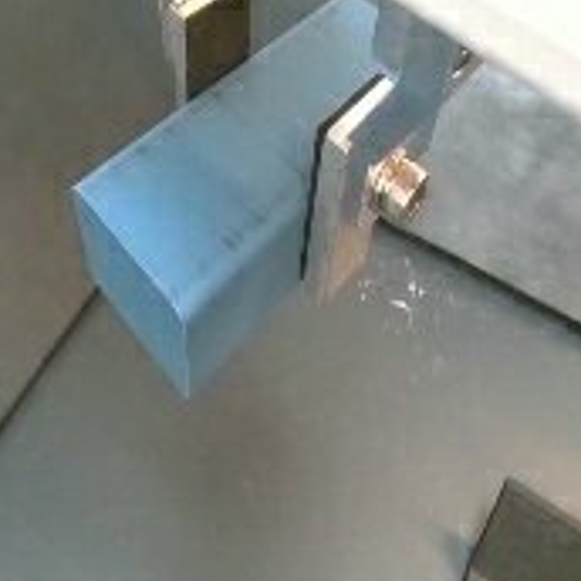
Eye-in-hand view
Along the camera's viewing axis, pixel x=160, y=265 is 4.6 in out.
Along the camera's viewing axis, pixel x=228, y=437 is 11.8 in out.
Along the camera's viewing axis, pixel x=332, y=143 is 4.6 in out.
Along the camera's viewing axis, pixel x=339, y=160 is 4.6 in out.
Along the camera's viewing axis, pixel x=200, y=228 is 4.8 in out.
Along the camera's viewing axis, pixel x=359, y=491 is 11.6 in out.
